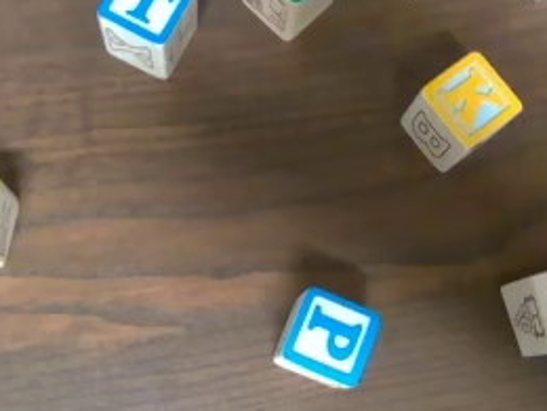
So how far away from us is the yellow block at x=472, y=98 in this picture?
A) 0.598 m
B) 0.400 m
C) 0.895 m
D) 0.267 m
D)
open gripper how much for the yellow block at x=472, y=98?
A) 0.029 m
B) 0.050 m
C) 0.017 m
A)
